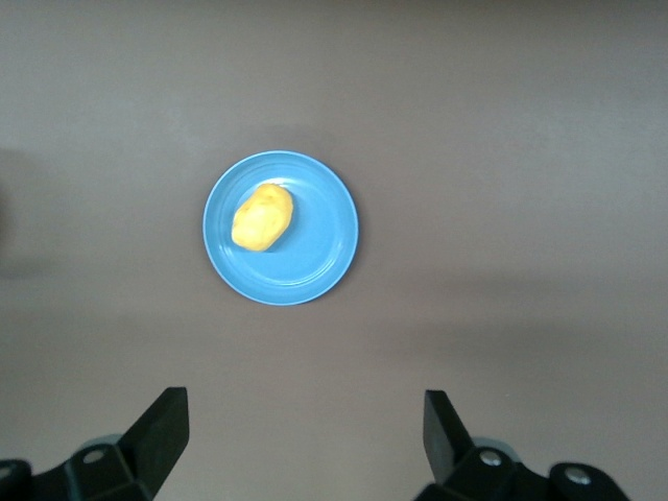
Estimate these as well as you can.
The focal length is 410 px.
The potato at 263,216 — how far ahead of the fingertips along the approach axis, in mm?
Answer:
330 mm
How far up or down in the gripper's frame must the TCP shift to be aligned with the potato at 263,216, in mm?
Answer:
65 mm up
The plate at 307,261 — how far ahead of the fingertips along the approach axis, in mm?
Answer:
376 mm
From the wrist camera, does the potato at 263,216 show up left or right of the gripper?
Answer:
Left
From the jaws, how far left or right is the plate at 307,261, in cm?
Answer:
2.4 cm left
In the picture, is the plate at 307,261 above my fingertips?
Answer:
Yes
